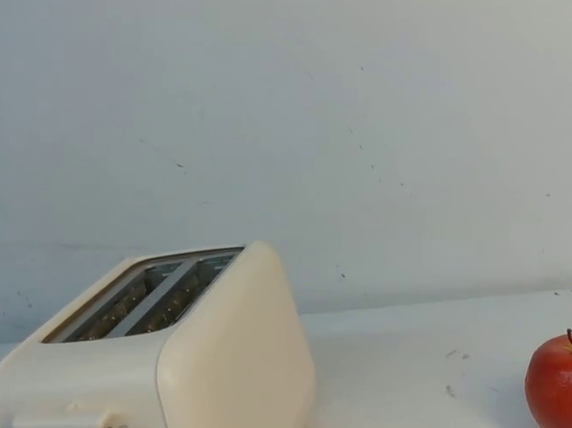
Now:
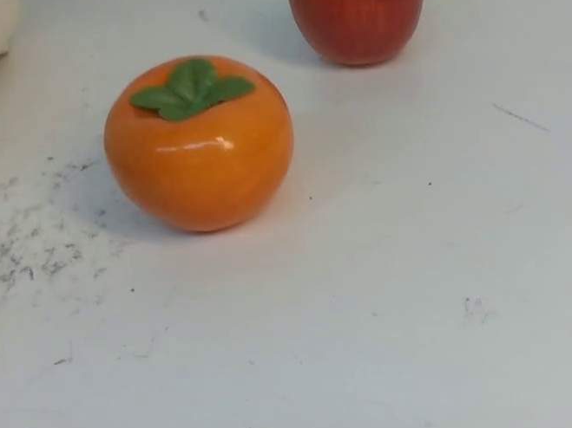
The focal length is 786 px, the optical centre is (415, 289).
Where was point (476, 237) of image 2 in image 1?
out of view
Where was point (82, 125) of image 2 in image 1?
out of view
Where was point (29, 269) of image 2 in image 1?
out of view
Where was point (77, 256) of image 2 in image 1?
out of view
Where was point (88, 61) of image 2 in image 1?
out of view
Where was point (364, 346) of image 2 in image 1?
out of view
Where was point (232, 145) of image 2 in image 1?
out of view
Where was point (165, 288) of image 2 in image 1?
out of view
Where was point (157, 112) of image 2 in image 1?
out of view
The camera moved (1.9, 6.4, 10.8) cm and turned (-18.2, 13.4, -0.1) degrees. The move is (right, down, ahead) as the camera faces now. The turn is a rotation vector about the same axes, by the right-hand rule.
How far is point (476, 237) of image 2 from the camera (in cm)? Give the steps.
Same point in image 1: out of view, so can't triangulate
Depth ~ 35.5 cm
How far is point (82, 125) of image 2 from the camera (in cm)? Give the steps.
Same point in image 1: out of view, so can't triangulate
Depth ~ 45.1 cm
